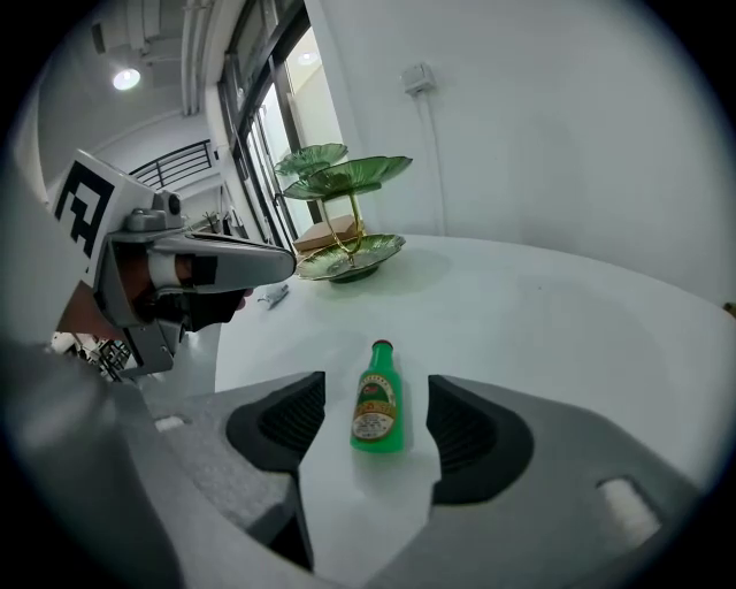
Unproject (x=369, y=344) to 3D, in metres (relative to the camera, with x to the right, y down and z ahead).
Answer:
(-0.001, 0.064, 0.201)

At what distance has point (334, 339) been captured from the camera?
0.727ft

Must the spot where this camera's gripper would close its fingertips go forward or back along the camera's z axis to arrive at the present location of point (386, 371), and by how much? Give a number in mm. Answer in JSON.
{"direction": "forward", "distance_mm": 24}

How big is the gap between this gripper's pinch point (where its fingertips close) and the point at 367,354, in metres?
0.084

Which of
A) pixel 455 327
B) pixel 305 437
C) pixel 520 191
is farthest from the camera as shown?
pixel 520 191

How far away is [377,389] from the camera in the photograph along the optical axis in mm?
113

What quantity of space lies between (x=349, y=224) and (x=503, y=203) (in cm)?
57.0

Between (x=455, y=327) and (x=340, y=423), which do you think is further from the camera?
(x=455, y=327)

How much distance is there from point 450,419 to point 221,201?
4.718 meters

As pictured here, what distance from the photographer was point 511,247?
31.9cm

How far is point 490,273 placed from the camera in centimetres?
26.0

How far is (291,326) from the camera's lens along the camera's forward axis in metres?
0.271

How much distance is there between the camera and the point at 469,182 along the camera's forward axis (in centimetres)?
41.7

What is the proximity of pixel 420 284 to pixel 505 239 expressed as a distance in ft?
1.212

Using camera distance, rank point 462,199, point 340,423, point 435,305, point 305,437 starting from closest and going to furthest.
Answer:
point 305,437 < point 340,423 < point 435,305 < point 462,199

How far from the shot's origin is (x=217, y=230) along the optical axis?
2.974 metres

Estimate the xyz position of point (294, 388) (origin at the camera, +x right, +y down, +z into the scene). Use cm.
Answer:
(-3.5, 4.5, 7.0)

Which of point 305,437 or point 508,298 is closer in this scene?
point 305,437

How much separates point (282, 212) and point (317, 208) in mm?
857

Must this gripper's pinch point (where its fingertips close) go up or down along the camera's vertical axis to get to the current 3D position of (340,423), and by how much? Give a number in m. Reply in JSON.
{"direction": "down", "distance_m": 0.063}

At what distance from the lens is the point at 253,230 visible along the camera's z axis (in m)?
3.160

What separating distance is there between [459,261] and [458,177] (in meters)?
0.312

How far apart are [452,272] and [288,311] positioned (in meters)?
0.314

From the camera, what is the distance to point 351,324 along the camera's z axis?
23.9cm

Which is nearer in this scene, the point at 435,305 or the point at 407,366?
the point at 407,366

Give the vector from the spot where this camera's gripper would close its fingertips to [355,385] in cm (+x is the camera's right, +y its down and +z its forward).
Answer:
(-0.8, 4.1, 5.2)

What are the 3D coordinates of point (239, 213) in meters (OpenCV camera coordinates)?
(-2.677, -1.574, 2.891)
